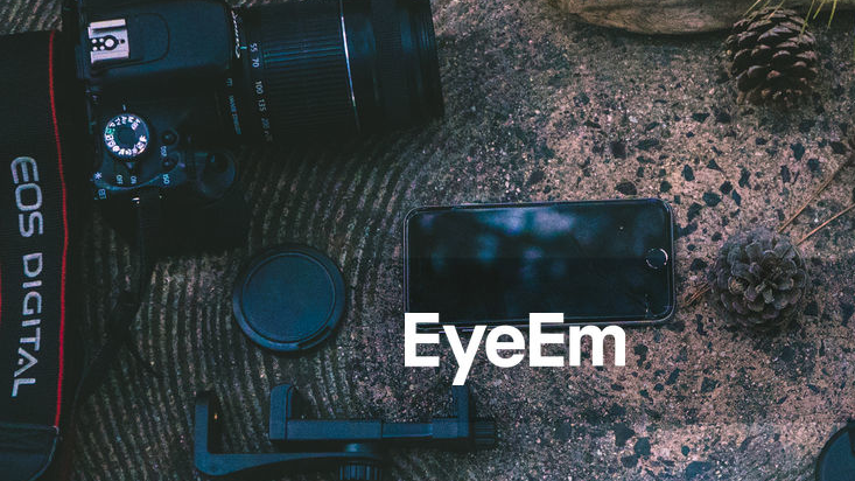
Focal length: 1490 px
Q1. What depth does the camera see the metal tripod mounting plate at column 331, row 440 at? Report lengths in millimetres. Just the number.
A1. 746

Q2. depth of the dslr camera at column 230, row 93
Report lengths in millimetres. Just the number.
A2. 725

